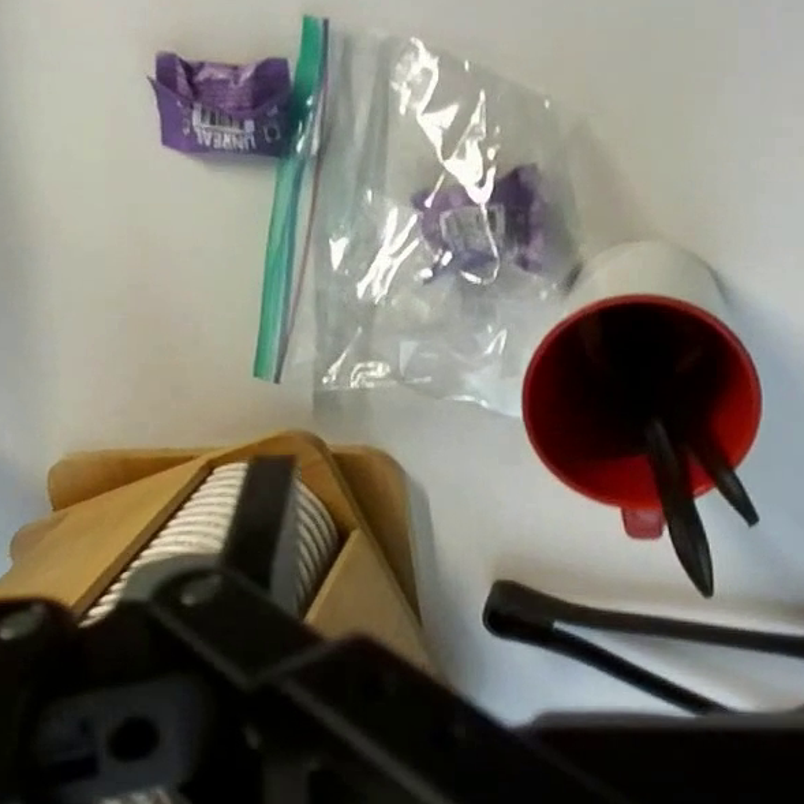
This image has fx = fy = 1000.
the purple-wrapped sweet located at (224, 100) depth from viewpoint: 47.4 cm
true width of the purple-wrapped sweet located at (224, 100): 4.0 cm
